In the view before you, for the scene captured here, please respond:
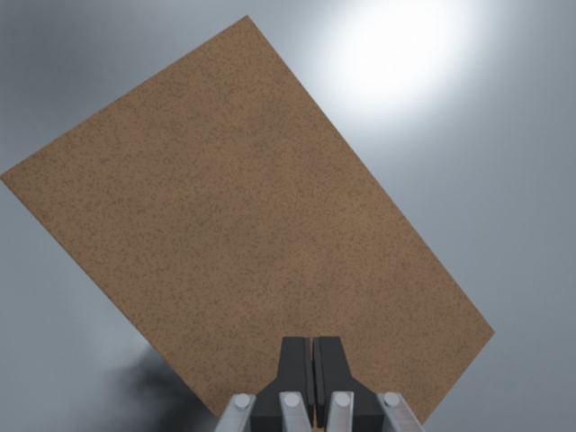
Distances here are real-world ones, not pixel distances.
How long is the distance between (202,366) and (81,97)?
0.130 meters

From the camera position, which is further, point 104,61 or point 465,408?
point 465,408

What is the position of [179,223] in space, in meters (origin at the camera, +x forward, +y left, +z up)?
(0.173, 0.045, -0.003)

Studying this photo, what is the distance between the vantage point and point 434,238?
0.236 meters

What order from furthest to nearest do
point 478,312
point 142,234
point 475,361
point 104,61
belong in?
point 475,361
point 478,312
point 104,61
point 142,234

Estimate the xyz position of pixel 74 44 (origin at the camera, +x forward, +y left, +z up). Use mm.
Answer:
(189, 97, 78)

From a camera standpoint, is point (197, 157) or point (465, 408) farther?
point (465, 408)

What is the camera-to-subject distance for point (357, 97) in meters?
0.231

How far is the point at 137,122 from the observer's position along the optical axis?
0.566ft

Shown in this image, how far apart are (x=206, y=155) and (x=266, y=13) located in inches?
3.66

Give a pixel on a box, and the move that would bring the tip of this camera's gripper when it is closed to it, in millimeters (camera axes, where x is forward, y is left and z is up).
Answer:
(248, 231), offset (26, 26, 43)

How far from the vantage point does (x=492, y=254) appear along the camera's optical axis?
24.7 centimetres

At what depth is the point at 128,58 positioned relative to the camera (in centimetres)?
19.5

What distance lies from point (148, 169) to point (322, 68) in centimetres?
11.2

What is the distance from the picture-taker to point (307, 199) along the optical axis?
19.2 centimetres

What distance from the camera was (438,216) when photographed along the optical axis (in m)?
0.239

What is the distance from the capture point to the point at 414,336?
7.91 inches

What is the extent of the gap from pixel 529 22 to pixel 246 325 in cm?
27.1
